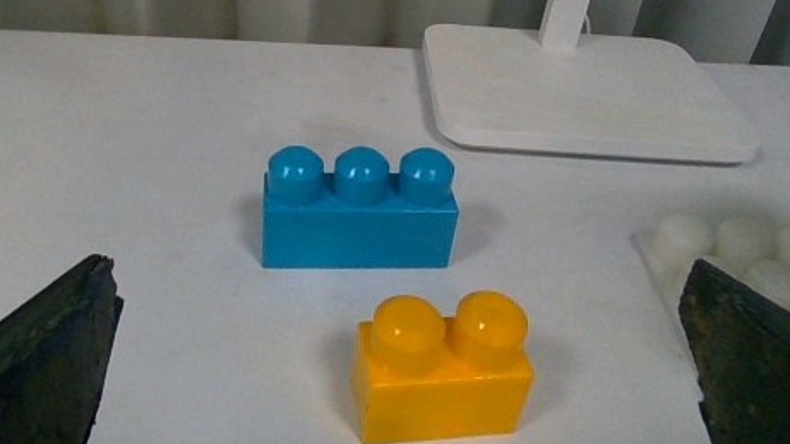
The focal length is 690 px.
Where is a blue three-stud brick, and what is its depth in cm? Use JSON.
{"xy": [359, 210], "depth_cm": 33.3}
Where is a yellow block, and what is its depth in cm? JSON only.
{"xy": [444, 367], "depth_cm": 25.5}
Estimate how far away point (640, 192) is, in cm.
42.6
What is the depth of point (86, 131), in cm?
45.7
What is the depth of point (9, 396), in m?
0.072
